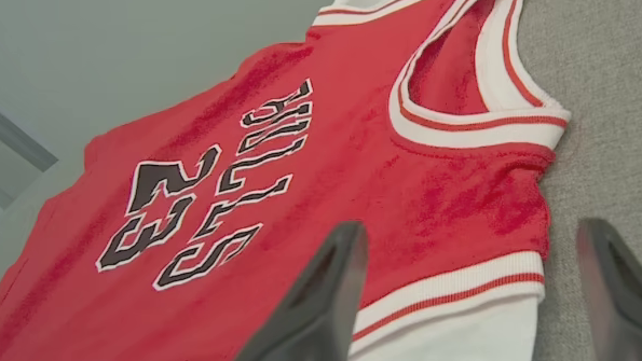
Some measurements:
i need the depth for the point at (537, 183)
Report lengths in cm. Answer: 18.5 cm
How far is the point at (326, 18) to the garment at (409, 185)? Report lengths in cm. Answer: 23.1 cm
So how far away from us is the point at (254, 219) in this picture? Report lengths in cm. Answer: 28.3 cm
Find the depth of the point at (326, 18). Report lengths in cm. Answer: 40.8 cm
